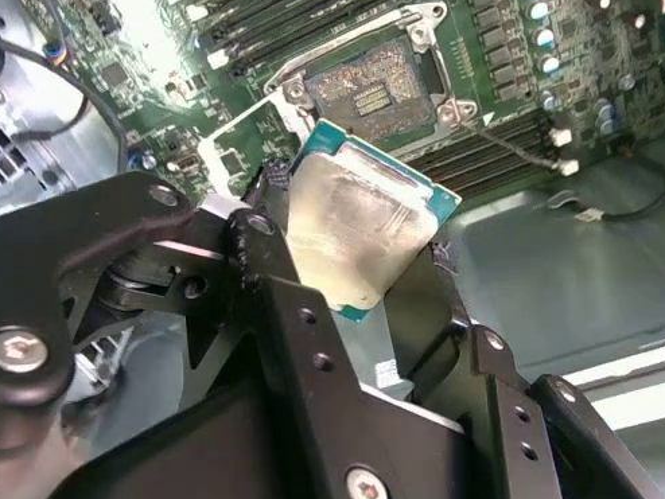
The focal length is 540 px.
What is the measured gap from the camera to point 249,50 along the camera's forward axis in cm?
28.0

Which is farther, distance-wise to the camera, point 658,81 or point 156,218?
point 658,81

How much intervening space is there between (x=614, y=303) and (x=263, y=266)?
0.202 m

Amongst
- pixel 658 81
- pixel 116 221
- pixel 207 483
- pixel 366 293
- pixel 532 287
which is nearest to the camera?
pixel 207 483

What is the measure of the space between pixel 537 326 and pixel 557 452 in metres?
0.154

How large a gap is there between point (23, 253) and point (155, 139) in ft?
0.831

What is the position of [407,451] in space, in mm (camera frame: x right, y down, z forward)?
(11, 31, 80)

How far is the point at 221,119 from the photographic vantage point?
303 millimetres

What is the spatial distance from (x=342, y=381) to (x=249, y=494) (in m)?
0.021

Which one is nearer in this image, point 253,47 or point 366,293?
point 366,293

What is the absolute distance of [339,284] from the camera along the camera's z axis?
0.157m

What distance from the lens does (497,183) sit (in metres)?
0.325

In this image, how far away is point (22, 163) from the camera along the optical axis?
31.6cm

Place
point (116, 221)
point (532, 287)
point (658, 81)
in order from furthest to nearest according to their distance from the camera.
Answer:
1. point (658, 81)
2. point (532, 287)
3. point (116, 221)

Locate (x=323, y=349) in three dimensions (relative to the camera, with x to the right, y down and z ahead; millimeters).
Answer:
(-1, 15, 81)

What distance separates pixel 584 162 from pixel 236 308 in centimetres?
28.6

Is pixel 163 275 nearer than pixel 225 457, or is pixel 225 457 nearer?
pixel 225 457

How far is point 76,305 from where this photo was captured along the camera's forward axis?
85mm

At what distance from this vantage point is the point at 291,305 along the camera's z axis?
87 millimetres

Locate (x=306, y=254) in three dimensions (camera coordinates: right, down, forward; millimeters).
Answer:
(-7, 2, 151)

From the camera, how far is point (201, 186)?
12.85 inches

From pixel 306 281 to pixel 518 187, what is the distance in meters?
0.215

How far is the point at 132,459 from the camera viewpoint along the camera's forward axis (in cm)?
5.8
